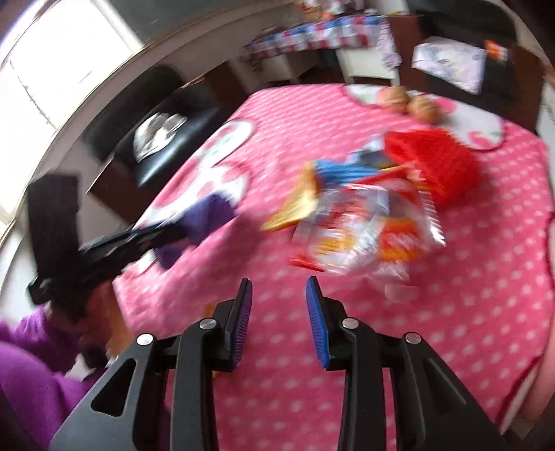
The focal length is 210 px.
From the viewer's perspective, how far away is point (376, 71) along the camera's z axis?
1.003 m

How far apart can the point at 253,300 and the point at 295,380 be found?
72 mm

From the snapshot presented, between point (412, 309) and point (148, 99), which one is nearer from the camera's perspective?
point (412, 309)

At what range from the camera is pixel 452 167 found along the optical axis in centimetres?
11.1

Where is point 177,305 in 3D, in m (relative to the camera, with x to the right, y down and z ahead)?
(-0.104, 0.078, 0.191)

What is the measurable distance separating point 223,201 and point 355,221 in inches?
4.90

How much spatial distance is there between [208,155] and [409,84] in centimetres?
127.6

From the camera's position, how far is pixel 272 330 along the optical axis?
0.477ft

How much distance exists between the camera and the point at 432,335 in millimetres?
98

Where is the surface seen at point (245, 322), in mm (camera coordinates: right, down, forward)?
(-16, 45, 95)

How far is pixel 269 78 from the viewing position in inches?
64.07

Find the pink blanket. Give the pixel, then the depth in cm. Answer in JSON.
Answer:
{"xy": [451, 295], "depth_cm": 10.4}

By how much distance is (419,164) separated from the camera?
0.110m

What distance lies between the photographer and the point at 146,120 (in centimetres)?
101.7

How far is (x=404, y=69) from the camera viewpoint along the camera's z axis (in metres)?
0.805

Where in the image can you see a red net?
[437, 163]

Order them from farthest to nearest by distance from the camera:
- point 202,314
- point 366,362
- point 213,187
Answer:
point 213,187, point 202,314, point 366,362

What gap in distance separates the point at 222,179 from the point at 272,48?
5.507ft

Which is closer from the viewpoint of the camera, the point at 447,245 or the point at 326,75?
the point at 447,245
